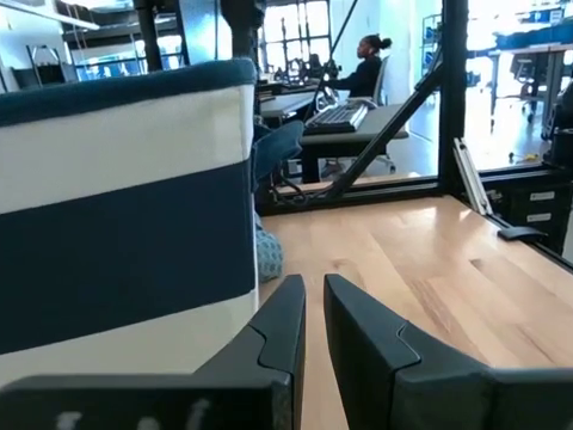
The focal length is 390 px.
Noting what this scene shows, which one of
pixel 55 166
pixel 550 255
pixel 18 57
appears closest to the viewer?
pixel 55 166

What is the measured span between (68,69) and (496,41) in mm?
4270

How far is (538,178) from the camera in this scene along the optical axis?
2.364 ft

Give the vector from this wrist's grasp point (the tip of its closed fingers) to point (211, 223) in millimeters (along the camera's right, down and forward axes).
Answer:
(-38, -16, 51)

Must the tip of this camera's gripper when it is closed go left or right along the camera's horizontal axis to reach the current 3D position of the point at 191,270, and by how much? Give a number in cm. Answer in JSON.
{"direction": "left", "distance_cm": 4.7}

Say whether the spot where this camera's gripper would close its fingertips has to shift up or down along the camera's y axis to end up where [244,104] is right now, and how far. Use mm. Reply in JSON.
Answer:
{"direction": "up", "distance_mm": 64}

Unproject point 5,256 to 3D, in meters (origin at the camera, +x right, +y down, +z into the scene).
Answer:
(-0.103, 0.015, 0.137)

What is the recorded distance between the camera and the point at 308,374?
0.350 meters

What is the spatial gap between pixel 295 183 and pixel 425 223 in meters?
0.287

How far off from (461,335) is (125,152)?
1.179 ft

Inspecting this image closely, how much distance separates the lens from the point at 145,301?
16.2 cm

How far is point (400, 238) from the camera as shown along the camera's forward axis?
58.9 cm

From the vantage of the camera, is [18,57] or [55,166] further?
[18,57]

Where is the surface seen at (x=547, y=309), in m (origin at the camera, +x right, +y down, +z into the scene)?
(0.264, 0.096, 0.397)

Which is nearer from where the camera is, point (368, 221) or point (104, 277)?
point (104, 277)

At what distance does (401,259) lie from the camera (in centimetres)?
52.6

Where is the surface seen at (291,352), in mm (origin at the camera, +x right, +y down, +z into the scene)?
(1, 23, 64)

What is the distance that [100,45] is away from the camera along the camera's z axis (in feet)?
13.180

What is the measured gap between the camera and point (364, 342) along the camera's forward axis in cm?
7.1

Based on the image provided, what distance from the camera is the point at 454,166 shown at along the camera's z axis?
715 mm

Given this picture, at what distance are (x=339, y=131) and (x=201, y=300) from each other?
35.15 inches

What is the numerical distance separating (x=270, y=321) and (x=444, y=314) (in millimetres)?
384

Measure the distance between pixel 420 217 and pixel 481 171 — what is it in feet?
0.713

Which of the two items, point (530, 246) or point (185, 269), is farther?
point (530, 246)

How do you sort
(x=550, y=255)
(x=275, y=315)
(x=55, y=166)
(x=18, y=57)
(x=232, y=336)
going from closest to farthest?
(x=275, y=315)
(x=55, y=166)
(x=232, y=336)
(x=550, y=255)
(x=18, y=57)

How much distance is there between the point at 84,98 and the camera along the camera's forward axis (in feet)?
0.412

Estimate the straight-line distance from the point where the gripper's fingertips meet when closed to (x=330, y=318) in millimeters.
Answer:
15
